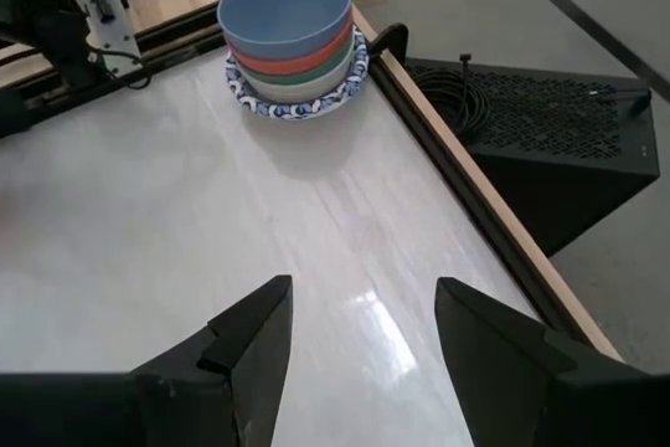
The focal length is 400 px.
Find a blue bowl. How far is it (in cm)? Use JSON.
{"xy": [277, 30], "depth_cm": 50.5}
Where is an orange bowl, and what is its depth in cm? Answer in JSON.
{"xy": [288, 67], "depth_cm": 44.1}
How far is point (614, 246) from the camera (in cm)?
126.9
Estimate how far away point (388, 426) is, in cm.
38.5
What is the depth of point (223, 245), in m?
0.47
